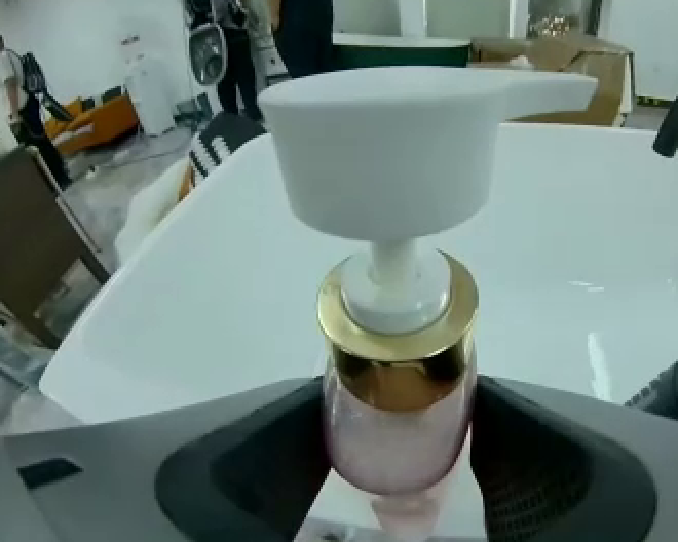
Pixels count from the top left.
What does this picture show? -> A gripper is holding a pinkish pump bottle with a gold collar and white pump head in front of a large white basin or tub, with people, an orange seat and a cardboard box in the cluttered room behind.
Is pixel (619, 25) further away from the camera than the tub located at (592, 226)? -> Yes.
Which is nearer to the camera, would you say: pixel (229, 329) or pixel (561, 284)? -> Pixel (229, 329).
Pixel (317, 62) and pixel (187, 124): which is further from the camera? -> Pixel (187, 124).
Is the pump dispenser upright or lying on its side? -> It's upright, with the pump head at the top.
